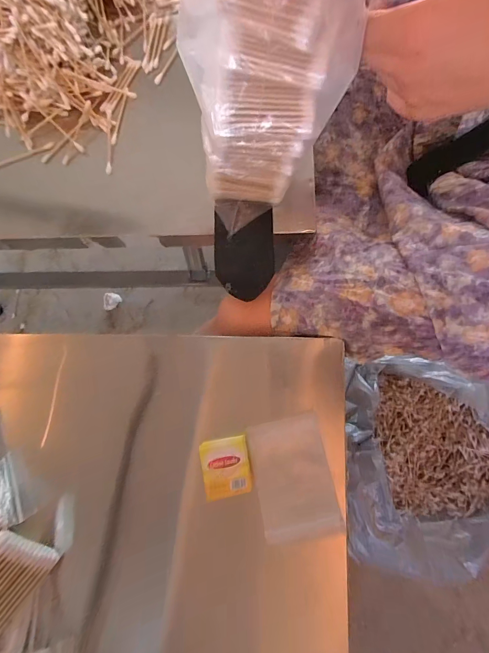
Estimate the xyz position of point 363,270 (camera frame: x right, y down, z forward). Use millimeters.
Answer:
(118, -55, 307)

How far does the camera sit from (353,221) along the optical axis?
372 mm

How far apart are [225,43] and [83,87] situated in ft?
0.768

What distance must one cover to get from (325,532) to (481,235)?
303 mm

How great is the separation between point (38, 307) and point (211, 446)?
0.815 meters

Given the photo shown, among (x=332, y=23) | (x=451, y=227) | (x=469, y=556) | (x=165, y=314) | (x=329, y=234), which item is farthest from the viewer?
(x=165, y=314)

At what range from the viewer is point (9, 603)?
0.293 m

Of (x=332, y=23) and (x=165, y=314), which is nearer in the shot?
(x=332, y=23)

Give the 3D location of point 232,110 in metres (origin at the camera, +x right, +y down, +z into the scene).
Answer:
(-0.007, -0.157, 0.236)

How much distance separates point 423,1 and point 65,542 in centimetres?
50.2

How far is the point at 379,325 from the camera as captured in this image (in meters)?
0.297

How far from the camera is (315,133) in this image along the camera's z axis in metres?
0.236

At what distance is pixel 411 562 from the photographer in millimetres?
531

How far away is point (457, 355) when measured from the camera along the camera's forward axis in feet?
0.961

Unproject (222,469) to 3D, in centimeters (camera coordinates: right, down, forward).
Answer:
(-1.6, 12.6, 29.5)

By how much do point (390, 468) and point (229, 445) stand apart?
0.518m

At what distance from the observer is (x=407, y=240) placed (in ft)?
1.002

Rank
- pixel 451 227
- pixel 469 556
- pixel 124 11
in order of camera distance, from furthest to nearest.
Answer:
1. pixel 469 556
2. pixel 124 11
3. pixel 451 227

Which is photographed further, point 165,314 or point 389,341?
point 165,314

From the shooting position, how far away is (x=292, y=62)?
0.689ft

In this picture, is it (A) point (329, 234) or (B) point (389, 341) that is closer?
(B) point (389, 341)

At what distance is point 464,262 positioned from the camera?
0.267 m

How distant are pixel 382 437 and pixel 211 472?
0.506m
